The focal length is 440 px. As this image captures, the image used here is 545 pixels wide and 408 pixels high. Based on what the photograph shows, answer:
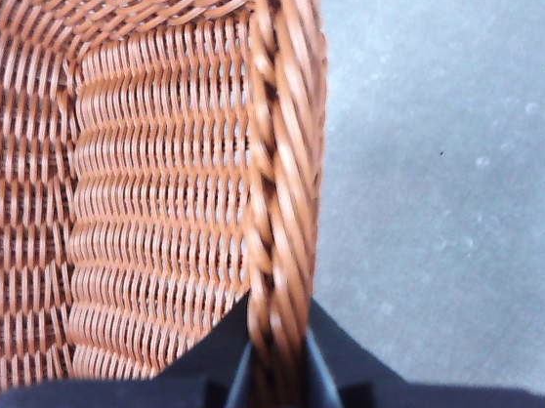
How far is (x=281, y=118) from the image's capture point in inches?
3.50

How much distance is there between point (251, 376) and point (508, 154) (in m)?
0.44

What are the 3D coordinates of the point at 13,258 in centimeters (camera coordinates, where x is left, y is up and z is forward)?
(12.6, -2.6, 21.7)

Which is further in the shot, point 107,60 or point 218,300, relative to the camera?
point 107,60

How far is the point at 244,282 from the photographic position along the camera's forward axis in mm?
169

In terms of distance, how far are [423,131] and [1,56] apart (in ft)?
1.28

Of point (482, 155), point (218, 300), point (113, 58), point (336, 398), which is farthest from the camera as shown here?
point (482, 155)

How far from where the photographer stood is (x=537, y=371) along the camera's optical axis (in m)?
0.37

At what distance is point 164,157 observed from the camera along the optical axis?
0.653 ft

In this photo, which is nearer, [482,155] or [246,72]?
[246,72]

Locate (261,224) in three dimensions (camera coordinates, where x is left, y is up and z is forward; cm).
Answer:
(0.2, -0.4, 9.0)

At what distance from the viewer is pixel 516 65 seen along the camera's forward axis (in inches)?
19.10

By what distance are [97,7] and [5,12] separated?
0.04 m

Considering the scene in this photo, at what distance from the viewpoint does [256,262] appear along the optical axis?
0.292 feet

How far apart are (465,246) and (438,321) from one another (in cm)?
7.7

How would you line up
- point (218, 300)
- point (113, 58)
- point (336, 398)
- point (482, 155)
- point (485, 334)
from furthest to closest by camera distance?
1. point (482, 155)
2. point (485, 334)
3. point (113, 58)
4. point (218, 300)
5. point (336, 398)

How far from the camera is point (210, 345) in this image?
91mm

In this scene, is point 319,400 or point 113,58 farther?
point 113,58

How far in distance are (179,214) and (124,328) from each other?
0.198ft

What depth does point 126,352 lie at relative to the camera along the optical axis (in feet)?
0.66

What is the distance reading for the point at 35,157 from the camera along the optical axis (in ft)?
0.73

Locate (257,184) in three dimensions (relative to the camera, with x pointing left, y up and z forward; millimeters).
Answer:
(3, 4, 90)
